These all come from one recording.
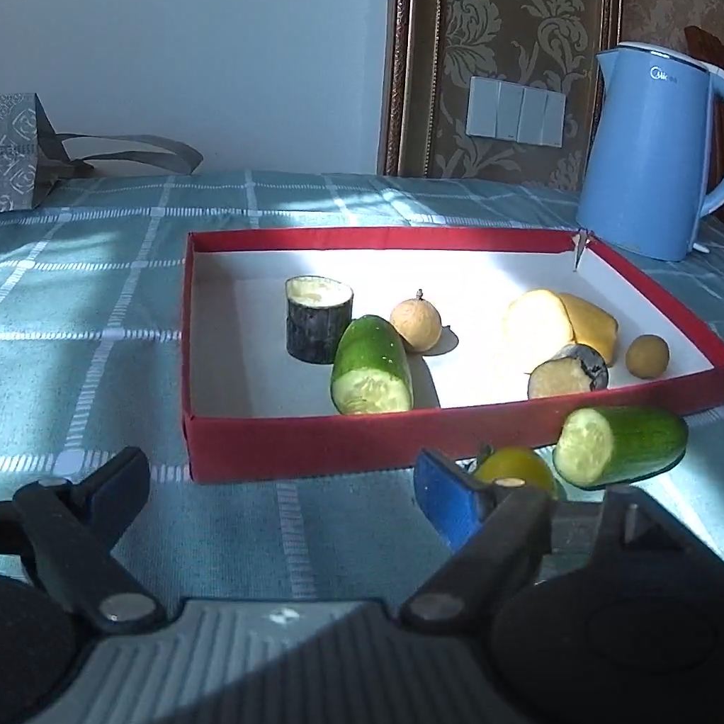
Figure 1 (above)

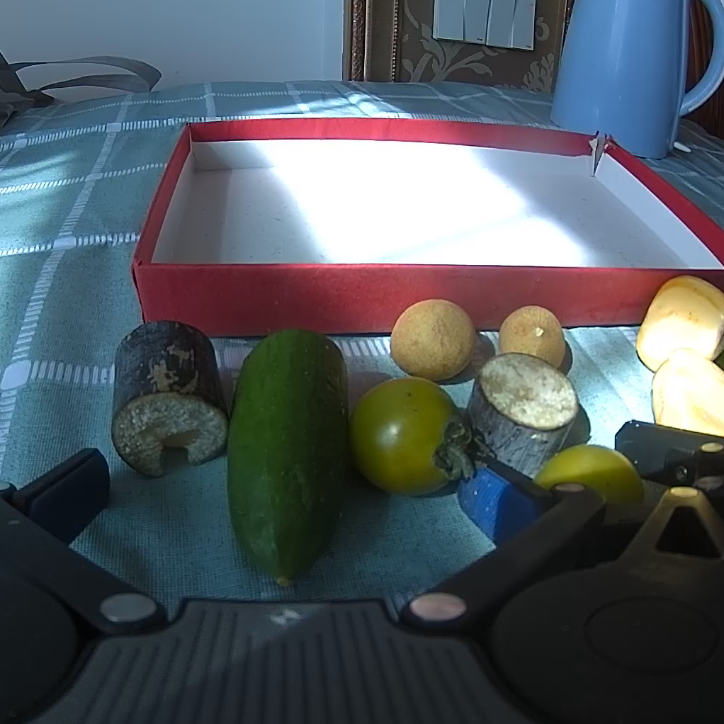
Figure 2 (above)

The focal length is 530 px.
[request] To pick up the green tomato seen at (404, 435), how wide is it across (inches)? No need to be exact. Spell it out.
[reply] One inch
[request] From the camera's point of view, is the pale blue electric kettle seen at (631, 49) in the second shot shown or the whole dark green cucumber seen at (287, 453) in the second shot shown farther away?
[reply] The pale blue electric kettle
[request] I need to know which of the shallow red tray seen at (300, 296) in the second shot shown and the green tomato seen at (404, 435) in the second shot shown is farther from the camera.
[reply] The shallow red tray
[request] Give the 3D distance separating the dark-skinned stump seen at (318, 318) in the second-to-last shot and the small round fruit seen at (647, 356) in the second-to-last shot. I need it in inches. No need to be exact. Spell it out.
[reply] Eight inches
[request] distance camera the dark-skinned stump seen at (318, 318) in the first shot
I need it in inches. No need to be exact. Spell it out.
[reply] Ten inches
